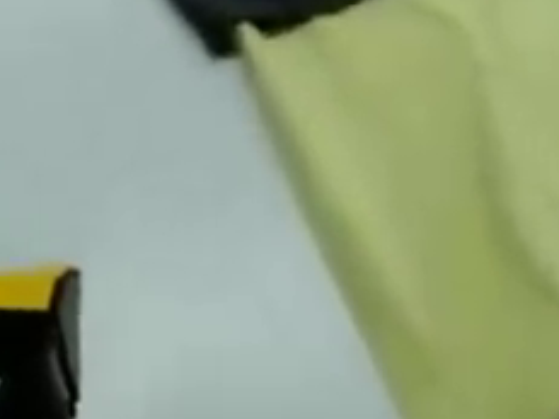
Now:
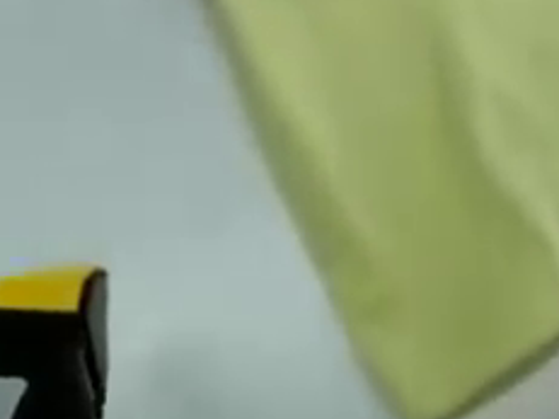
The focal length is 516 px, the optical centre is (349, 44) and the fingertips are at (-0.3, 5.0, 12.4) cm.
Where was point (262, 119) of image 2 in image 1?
[308, 201]
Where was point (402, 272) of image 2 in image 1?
[446, 346]
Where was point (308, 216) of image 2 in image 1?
[360, 299]
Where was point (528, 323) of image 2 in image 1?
out of view
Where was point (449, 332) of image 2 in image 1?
[488, 396]
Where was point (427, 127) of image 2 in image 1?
[466, 203]
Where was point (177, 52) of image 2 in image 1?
[216, 126]
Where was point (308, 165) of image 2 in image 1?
[357, 248]
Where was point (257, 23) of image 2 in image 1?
[299, 99]
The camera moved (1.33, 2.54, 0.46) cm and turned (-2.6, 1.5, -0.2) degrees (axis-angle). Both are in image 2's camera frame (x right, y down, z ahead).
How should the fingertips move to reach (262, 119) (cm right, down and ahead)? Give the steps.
In image 1: (308, 201)
Lens distortion: small
With the camera's turn undone = (308, 201) rotated by (2.6, -1.5, 0.2) degrees = (294, 176)
Disparity in y = 176 - 119 = 57 px
Pixels from centre = 176 - 44 = 132 px
Depth = (focal length × move down - pixels from centre × move ahead) / disparity = (516 × 2.54 - 132 × 0.46) / 57 = (1310.64 - 60.72) / 57 = 1249.92 / 57 = 21.9 cm
Right of the camera = (x - centre x) × depth / focal length = (262 - 349) × 21.9 / 516 = -3.7 cm
Down from the camera = (y - centre y) × depth / focal length = (119 - 44) × 21.9 / 516 = 3.2 cm
Offset = (right, down, depth) - fingertips = (-3.7, 3.2, 21.9) - (-0.3, 5.0, 12.4) = (-3.4, -1.8, 9.5) cm
Between the fingers? no
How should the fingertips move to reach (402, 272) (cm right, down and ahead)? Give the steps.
In image 1: (446, 346)
Lens distortion: too large to triangulate
Depth by eye ≈ 16.9 cm
Right of the camera ≈ 1.9 cm
Down from the camera ≈ 8.0 cm
Offset = (right, down, depth) - fingertips = (1.9, 8.0, 16.9) - (-0.3, 5.0, 12.4) = (2.2, 3.0, 4.5) cm
Between the fingers? no
